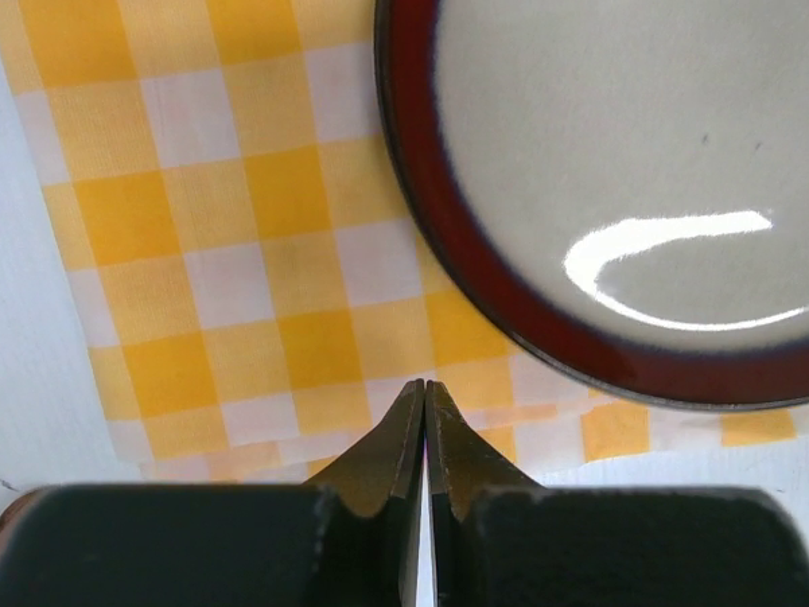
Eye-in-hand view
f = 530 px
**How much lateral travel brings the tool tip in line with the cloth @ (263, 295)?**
left 46 millimeters

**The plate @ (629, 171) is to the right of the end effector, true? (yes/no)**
yes

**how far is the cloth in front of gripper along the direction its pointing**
36 millimeters

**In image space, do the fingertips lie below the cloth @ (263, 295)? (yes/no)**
yes

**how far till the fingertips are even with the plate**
52 millimeters

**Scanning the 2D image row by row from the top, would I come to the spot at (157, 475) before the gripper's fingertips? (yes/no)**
no

